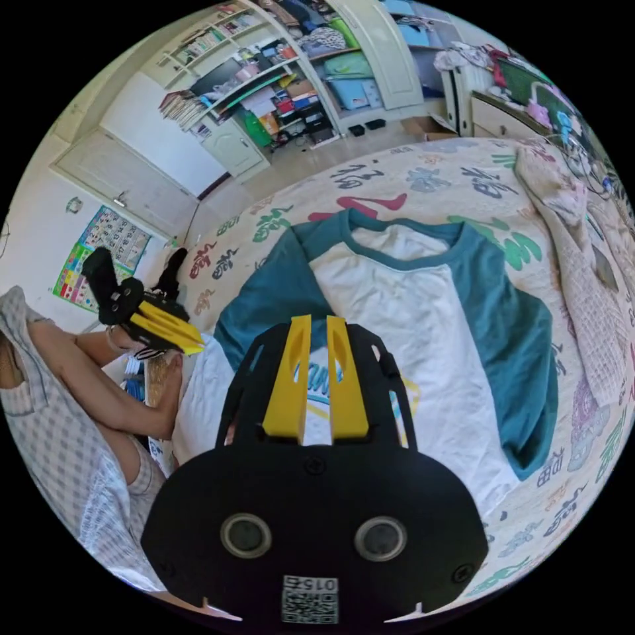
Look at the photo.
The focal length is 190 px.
How distant is pixel (464, 241) from pixel (385, 206) (cm)? Don't use digits.
=> Fifteen centimetres
the depth at pixel (325, 312) (cm)? Don't use digits.
=> Twenty-six centimetres
Range to pixel (205, 247) (cm)? Don't use digits.
=> Fifty centimetres
Where along the depth axis is pixel (460, 210), counting from the camera (cm)? Don't use digits.
=> Twenty-two centimetres
Which would the camera see as farther away: pixel (231, 289) or pixel (435, 296)?
=> Pixel (231, 289)
